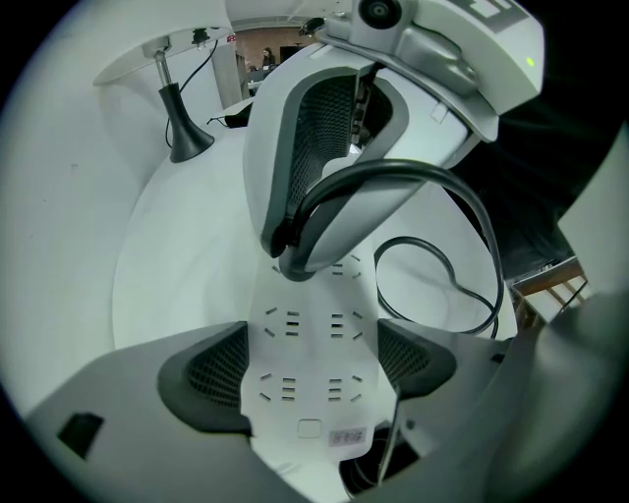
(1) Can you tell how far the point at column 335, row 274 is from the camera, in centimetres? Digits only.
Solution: 10.9
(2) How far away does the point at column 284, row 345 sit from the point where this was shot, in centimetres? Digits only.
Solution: 8.6
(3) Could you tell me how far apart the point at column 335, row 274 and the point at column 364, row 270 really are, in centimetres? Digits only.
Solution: 2.3
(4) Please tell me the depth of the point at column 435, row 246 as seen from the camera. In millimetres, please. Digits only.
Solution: 160
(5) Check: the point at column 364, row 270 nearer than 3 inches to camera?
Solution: nope
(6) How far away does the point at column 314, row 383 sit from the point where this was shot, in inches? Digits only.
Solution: 3.1
